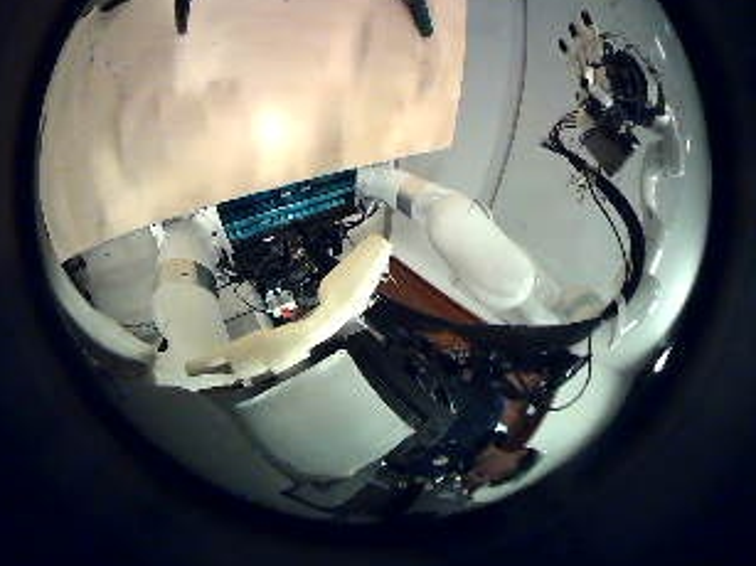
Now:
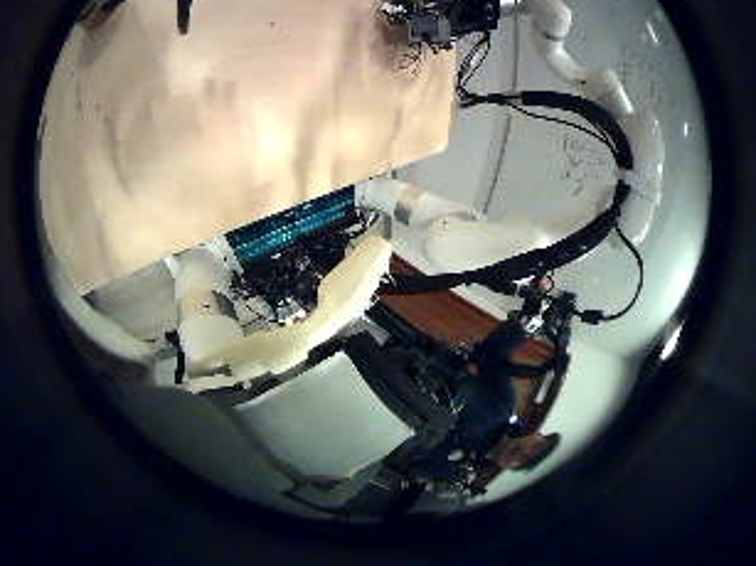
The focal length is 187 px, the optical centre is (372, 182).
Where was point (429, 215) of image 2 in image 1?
[432, 209]
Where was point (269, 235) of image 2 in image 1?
[263, 215]
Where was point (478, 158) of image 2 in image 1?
[483, 160]
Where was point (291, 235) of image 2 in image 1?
[286, 218]
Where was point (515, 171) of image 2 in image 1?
[519, 174]
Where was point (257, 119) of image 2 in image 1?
[261, 88]
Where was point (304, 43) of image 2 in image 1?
[313, 20]
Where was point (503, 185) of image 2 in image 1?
[506, 189]
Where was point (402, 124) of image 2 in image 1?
[407, 113]
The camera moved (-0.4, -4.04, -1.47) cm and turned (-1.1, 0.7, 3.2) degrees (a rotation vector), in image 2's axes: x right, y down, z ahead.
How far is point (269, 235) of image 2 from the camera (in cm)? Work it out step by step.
In image 1: (263, 215)
Lens distortion: too large to triangulate
Depth by eye ≈ 37.1 cm
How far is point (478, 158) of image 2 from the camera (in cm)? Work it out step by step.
In image 1: (483, 160)
Lens distortion: too large to triangulate
Depth by eye ≈ 103.1 cm
